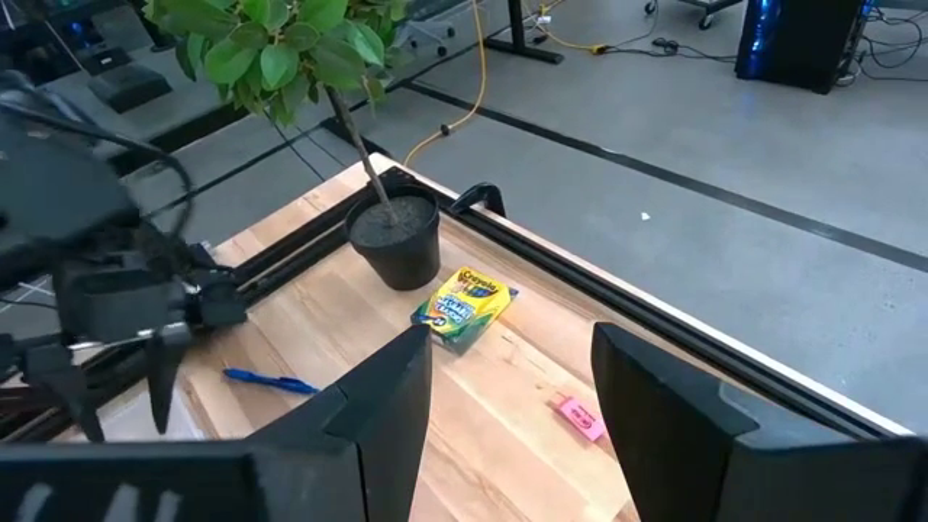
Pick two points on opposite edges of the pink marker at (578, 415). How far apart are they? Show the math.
Physical size ≈ 4.7 cm
Opposite edges: (563, 402), (601, 436)
Apparent size = √((601 − 563)² + (436 − 402)²) = 51 px
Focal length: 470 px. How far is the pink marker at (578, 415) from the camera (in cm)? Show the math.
Distance from the camera = focal length × physical size ÷ apparent size = 470 × 4.7 ÷ 51 = 43.3 cm
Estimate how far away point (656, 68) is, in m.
2.842
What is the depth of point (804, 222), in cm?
173.8
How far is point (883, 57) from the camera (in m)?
2.468
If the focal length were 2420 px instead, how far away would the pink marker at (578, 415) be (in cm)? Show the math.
Distance from the camera = focal length × physical size ÷ apparent size = 2420 × 4.7 ÷ 51 = 223.0 cm
